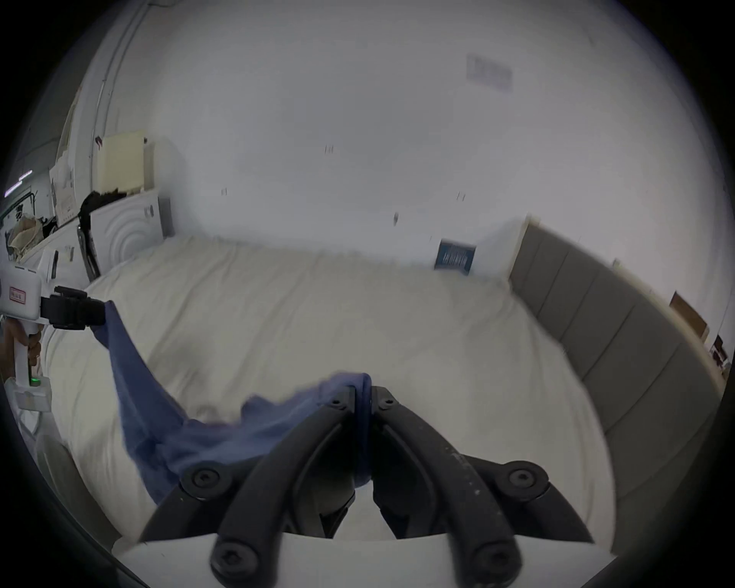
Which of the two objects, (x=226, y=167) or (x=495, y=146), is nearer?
(x=495, y=146)

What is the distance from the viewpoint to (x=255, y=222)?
105.6 cm

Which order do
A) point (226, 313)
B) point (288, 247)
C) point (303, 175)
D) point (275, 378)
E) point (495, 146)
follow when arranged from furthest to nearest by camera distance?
point (288, 247), point (303, 175), point (495, 146), point (226, 313), point (275, 378)

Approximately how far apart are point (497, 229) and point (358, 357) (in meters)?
0.888

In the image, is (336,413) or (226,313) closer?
(336,413)

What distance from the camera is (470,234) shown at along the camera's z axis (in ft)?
3.017

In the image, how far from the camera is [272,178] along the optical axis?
3.048 feet

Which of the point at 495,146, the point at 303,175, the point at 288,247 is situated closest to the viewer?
the point at 495,146

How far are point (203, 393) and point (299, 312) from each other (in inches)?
12.33

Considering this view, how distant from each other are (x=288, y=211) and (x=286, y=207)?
1.06 inches

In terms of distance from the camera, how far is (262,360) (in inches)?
15.85

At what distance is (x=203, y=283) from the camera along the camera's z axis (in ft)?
2.005

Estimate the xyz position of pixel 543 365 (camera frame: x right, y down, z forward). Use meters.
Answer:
(0.439, 0.178, 0.408)

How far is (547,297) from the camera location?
0.562 m

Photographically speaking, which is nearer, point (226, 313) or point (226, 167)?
point (226, 313)

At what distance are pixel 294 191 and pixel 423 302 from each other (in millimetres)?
802

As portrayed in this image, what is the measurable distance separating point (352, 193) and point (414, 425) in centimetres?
99.7

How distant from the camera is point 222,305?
1.738 feet

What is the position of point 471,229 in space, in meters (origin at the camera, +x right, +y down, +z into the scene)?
(0.482, -0.301, 0.910)

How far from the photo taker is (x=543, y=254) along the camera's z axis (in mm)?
620

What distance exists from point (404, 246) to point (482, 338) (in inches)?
24.09

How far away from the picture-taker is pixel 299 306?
1.893 feet

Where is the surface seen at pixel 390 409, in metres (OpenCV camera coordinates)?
(0.010, 0.048, 0.083)
